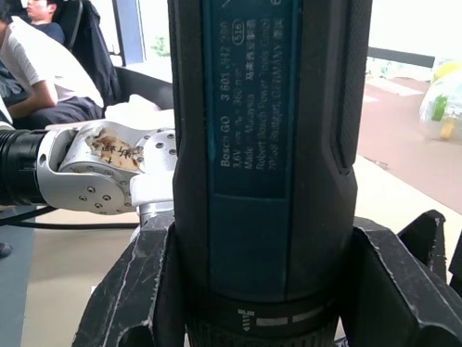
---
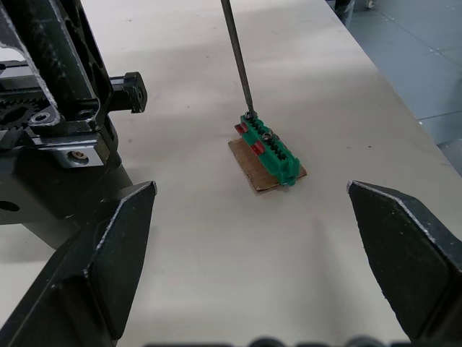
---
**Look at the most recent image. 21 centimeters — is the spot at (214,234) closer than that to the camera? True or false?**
true

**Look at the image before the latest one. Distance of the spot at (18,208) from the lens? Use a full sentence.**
The spot at (18,208) is at a depth of 29.4 centimeters.

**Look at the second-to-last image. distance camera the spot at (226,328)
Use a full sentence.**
The estimated depth of the spot at (226,328) from the camera is 7.4 centimeters.

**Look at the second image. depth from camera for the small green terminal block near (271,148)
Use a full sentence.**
The small green terminal block near (271,148) has a depth from the camera of 14.1 centimeters.

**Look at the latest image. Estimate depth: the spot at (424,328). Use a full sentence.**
From where the picture was taken, the spot at (424,328) is about 6.4 centimeters away.

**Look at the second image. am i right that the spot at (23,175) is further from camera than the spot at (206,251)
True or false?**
false

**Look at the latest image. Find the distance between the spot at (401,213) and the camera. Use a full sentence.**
Looking through the camera, the spot at (401,213) is about 7.0 centimeters away.

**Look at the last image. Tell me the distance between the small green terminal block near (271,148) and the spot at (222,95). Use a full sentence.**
A string stretched from the small green terminal block near (271,148) to the spot at (222,95) would measure 6.6 centimeters.

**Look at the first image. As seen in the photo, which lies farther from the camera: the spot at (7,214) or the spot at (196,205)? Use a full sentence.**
In terms of distance to the camera, between the spot at (7,214) and the spot at (196,205) the larger belongs to the spot at (7,214).

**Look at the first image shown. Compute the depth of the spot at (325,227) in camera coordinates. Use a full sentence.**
The spot at (325,227) lies at roughly 6.5 centimeters from the camera.

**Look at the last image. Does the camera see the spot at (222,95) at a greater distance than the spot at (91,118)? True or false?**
true

